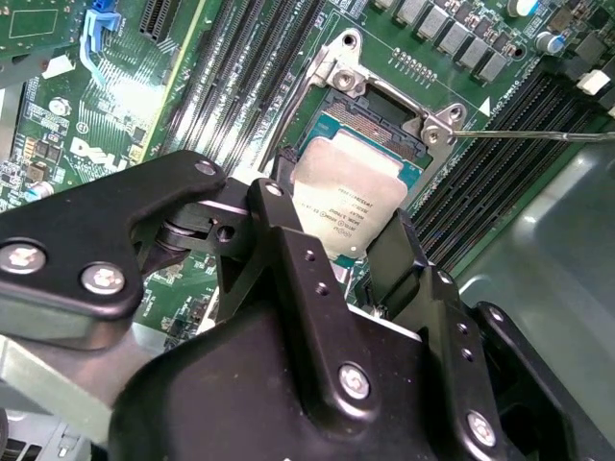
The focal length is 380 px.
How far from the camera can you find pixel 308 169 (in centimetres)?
14.1

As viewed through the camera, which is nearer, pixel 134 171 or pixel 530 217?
pixel 134 171

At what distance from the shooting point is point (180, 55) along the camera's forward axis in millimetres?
122

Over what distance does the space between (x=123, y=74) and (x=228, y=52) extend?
0.04 m

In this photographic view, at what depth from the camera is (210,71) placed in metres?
0.15

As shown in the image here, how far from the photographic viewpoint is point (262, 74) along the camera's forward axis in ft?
0.51

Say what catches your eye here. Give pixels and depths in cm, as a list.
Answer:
- cpu [348,197]: 14.6 cm
- thin silver lever rod [538,134]: 12.6 cm

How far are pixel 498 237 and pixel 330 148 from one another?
114 mm

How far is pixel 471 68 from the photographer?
0.15 m

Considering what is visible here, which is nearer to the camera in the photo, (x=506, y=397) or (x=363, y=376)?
(x=363, y=376)

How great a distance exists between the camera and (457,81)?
15.8 cm

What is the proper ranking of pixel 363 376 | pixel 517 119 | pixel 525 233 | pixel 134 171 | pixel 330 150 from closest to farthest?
pixel 363 376
pixel 134 171
pixel 330 150
pixel 517 119
pixel 525 233

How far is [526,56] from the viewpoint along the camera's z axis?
6.06 inches

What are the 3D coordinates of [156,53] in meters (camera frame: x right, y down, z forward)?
(-0.060, -0.070, 0.151)

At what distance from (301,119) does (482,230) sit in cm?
10.8

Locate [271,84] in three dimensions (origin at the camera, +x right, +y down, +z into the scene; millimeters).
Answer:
(-14, -59, 157)

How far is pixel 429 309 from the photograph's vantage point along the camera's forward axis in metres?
0.11

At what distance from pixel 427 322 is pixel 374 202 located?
56 mm
